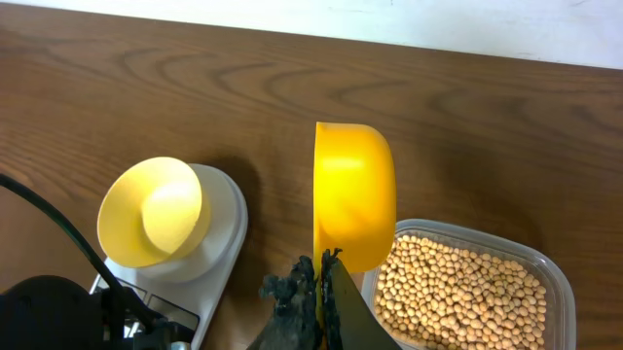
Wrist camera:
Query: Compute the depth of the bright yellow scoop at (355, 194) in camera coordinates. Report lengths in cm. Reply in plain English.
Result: 10.3 centimetres, roughly.
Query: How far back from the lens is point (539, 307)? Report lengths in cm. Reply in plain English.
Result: 26.3 centimetres or so.
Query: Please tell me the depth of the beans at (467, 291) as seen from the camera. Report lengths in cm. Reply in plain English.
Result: Close to 27.8 centimetres.
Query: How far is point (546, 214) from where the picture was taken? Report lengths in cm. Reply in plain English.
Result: Roughly 34.4 centimetres.
